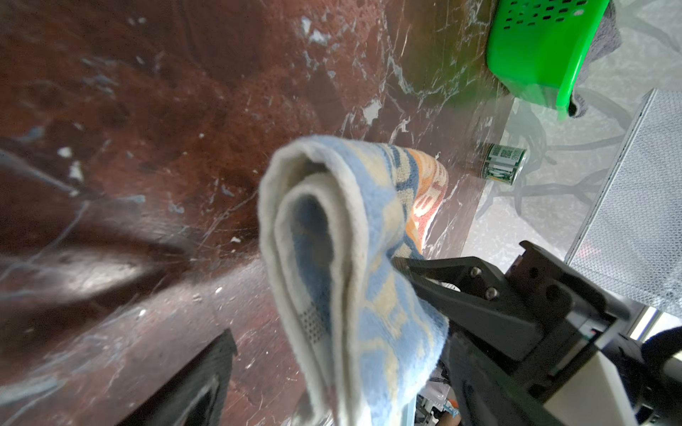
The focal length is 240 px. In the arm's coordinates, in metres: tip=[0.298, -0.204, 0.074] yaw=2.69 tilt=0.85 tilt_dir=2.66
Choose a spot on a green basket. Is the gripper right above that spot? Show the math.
Green basket: at (543, 31)
Spot straight below the gripper: (338, 350)
Error right in the image ≈ 0.323 m
Error up in the image ≈ 0.127 m
Image right, in the arm's axes = (cos(yaw), sin(yaw)) = (cos(2.69), sin(2.69)) = (-0.900, 0.436)
Image up, in the arm's axes = (-sin(yaw), cos(yaw)) = (-0.436, -0.900)
Move = error right × image right + error up × image up = 0.323 × (-0.900, 0.436) + 0.127 × (-0.436, -0.900) = (-0.346, 0.027) m
Goal = tip + move = (0.298, -0.204) + (-0.346, 0.027) = (-0.048, -0.177) m
Length of the move = √((-0.346)² + 0.027²) = 0.347 m
Lined up (within 0.02 m)? 0.347 ≥ 0.02, so no
